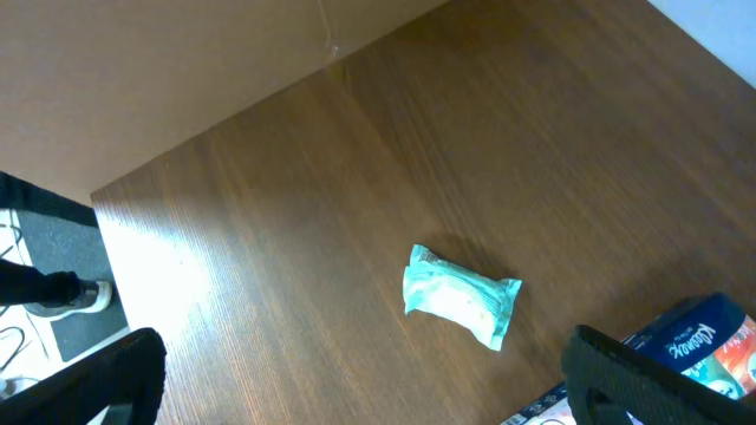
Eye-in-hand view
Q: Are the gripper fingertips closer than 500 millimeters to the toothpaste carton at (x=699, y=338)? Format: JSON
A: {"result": true}
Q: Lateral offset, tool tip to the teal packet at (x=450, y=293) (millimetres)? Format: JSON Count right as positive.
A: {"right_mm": 73}
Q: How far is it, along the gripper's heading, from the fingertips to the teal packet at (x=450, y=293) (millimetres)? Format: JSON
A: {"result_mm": 244}
